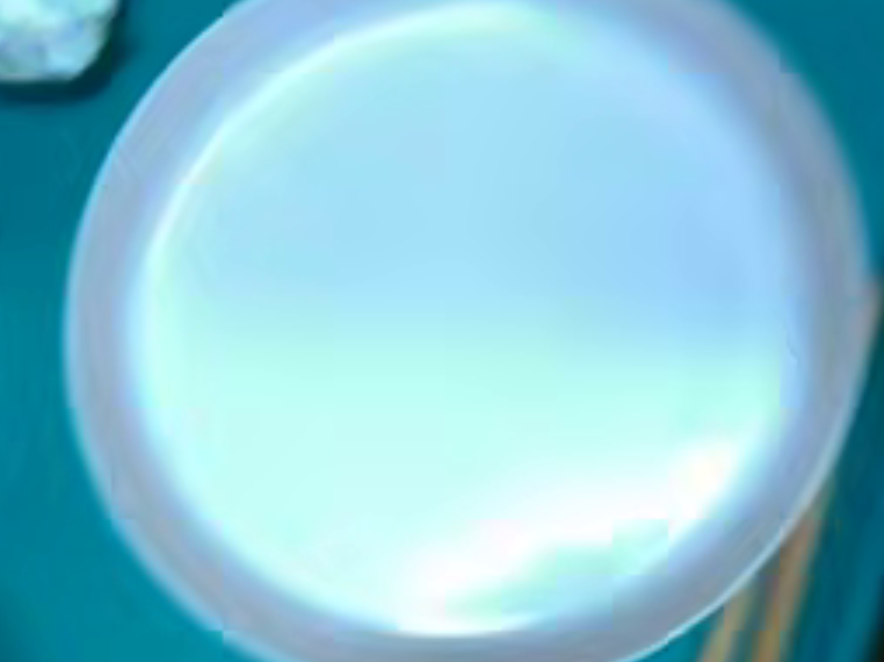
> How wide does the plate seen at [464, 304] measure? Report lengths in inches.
Approx. 7.6 in.
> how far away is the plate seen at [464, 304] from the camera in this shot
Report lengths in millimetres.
Approx. 284 mm.
